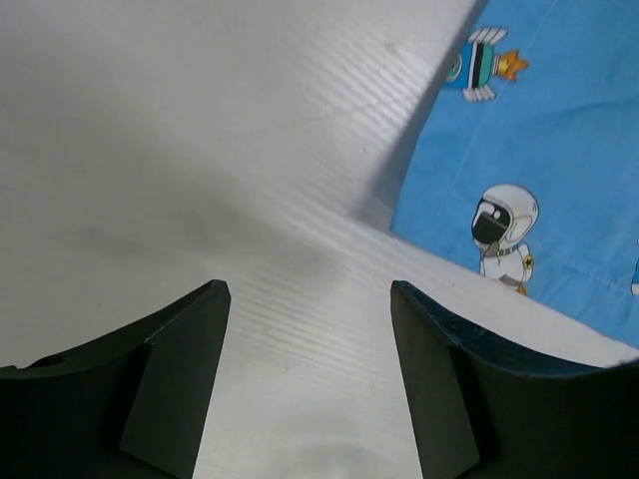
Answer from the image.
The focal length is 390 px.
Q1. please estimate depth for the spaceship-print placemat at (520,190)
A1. 18.1 centimeters

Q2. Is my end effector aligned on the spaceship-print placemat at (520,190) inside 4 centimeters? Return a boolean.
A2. False

